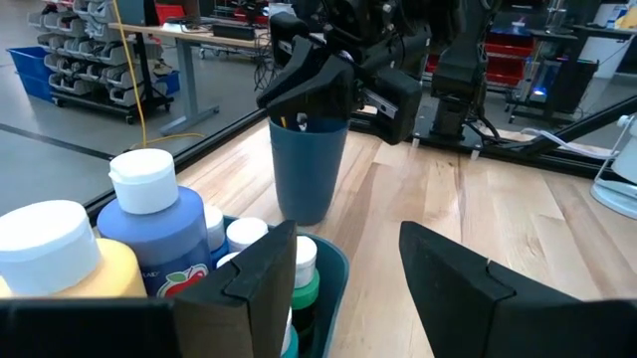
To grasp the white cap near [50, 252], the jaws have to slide left.
